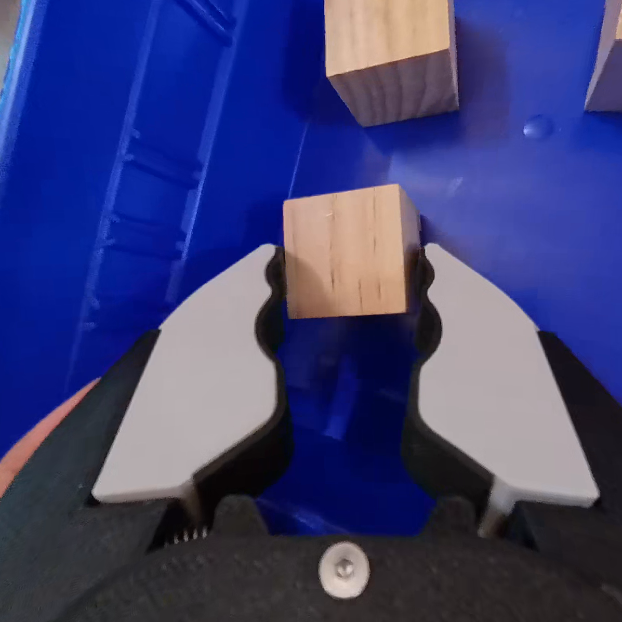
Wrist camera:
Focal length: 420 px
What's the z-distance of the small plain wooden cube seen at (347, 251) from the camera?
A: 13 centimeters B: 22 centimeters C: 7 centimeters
A: 13 centimeters
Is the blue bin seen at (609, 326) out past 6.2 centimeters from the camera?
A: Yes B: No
A: Yes
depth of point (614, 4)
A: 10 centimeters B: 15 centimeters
A: 10 centimeters
